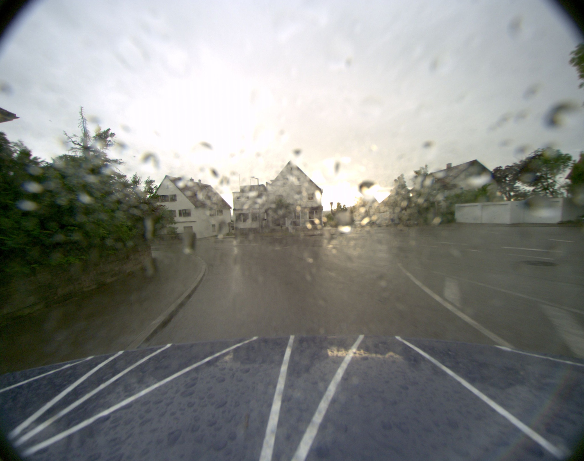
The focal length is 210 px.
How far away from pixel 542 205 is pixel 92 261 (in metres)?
36.1

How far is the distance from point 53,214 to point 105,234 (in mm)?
1985

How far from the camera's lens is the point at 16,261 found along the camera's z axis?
188 inches

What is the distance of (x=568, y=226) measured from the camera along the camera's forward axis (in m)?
18.9

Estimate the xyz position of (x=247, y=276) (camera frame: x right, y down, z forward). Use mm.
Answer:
(-1641, 1585, 7395)

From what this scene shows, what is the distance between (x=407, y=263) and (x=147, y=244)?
1310 centimetres

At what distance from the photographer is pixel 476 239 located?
41.6 feet

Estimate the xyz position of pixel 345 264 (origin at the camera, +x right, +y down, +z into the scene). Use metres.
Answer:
(2.06, 1.24, 8.11)

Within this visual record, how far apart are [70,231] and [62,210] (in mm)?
598

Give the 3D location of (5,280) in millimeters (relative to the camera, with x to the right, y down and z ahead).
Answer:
(-5495, 909, 3914)

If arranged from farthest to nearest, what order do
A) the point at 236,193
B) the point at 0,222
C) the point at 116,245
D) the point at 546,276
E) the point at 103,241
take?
1. the point at 236,193
2. the point at 116,245
3. the point at 103,241
4. the point at 546,276
5. the point at 0,222

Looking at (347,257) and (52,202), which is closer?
(52,202)

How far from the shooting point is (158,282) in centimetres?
713

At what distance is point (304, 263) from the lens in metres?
9.00

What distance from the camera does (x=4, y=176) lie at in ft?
14.2

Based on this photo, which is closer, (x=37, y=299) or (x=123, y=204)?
(x=37, y=299)

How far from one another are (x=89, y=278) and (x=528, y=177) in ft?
159

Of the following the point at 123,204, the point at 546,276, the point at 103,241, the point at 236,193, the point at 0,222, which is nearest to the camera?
the point at 0,222

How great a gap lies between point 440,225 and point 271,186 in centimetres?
2546

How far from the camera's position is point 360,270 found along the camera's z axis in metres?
6.95

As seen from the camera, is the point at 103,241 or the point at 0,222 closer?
the point at 0,222

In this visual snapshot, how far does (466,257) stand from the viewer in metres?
7.60

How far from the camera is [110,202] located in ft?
24.8
